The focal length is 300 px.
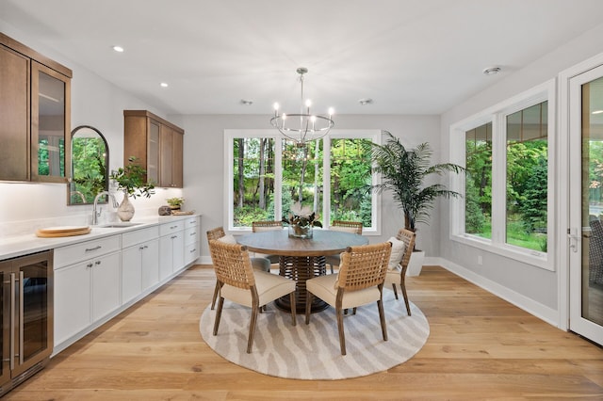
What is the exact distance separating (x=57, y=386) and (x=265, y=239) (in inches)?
73.2

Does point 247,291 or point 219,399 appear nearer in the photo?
point 219,399

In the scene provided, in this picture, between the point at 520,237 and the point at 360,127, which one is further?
the point at 360,127

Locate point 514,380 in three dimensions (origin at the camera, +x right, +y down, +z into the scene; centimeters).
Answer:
(147, 124, 204)

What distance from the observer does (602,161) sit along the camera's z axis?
2.46 m

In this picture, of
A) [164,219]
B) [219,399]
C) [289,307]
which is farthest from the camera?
[164,219]

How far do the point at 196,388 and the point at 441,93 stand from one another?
4.34m

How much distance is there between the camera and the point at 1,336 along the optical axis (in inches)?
70.4

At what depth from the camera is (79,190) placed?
324 centimetres

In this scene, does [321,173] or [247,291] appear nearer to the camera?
[247,291]

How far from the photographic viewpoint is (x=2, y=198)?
2.45m

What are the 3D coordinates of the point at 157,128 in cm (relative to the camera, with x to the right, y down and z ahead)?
(-212, -106, 436)

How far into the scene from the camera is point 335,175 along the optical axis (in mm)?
5277

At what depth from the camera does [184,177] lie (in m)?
5.23

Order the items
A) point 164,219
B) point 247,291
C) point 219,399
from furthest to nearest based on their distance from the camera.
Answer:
point 164,219
point 247,291
point 219,399

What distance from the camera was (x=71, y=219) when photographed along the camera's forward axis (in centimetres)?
311

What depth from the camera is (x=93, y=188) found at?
11.3ft

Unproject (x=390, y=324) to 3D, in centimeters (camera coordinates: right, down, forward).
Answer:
(85, 119, 284)

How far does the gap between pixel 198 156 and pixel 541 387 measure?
514 centimetres

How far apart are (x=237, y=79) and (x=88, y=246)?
2.39 meters

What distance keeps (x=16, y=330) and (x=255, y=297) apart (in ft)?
5.01

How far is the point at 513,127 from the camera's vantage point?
3662 mm

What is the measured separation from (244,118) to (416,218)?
3.41 meters
